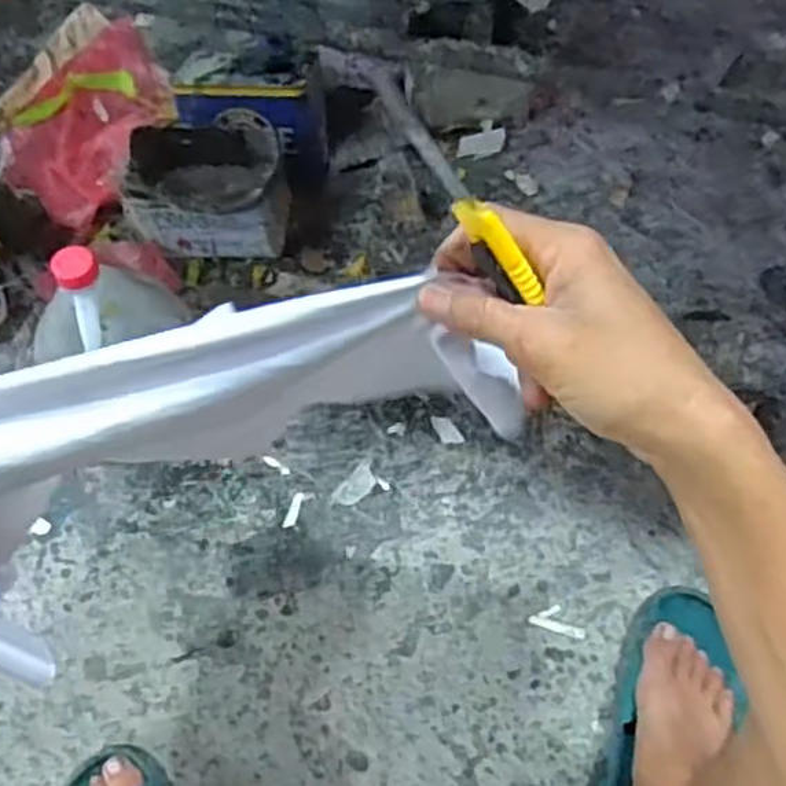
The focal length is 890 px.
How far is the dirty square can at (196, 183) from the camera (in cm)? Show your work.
Opposite edges: (121, 192), (291, 194)
Real size ≈ 20.3 cm
Size in the image = sqrt((291 - 121)^2 + (194 - 192)^2) = 170 px
Distance = focal length * real size / size in the image = 890 * 20.3 / 170 = 106.3 cm
